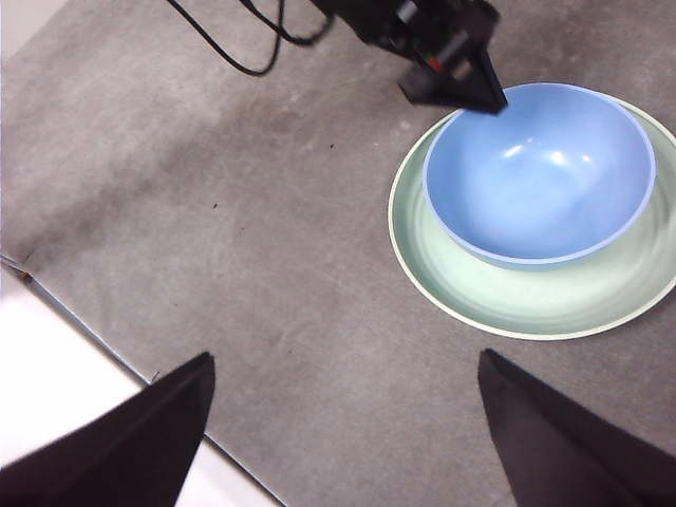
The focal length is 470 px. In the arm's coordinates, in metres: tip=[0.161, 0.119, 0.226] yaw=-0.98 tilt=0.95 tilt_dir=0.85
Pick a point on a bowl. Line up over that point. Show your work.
Bowl: pixel (539, 169)
Going straight down, the gripper lands at: (457, 465)
Error right in the image: about 0.085 m
Error up in the image: about 0.204 m
Image right, in the arm's axes = (cos(yaw), sin(yaw)) = (cos(-0.98), sin(-0.98)) = (0.557, -0.830)
Image up, in the arm's axes = (-sin(yaw), cos(yaw)) = (0.830, 0.557)
Move = error right * image right + error up * image up = 0.085 * (0.557, -0.830) + 0.204 * (0.830, 0.557) = (0.217, 0.043) m
New position = tip + move = (0.161, 0.119) + (0.217, 0.043) = (0.378, 0.162) m
Distance to move = sqrt(0.217^2 + 0.043^2) = 0.221 m
Lined up before the move (within 0.02 m)? 0.221 >= 0.02, so no
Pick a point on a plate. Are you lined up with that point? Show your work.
Plate: pixel (528, 301)
Going straight down, the gripper lands at: (457, 465)
Error right in the image: about 0.059 m
Error up in the image: about 0.099 m
Image right, in the arm's axes = (cos(yaw), sin(yaw)) = (cos(-0.98), sin(-0.98)) = (0.557, -0.830)
Image up, in the arm's axes = (-sin(yaw), cos(yaw)) = (0.830, 0.557)
Move = error right * image right + error up * image up = 0.059 * (0.557, -0.830) + 0.099 * (0.830, 0.557) = (0.115, 0.006) m
New position = tip + move = (0.161, 0.119) + (0.115, 0.006) = (0.276, 0.125) m
Distance to move = sqrt(0.115^2 + 0.006^2) = 0.115 m
Lined up (within 0.02 m)? 0.115 >= 0.02, so no
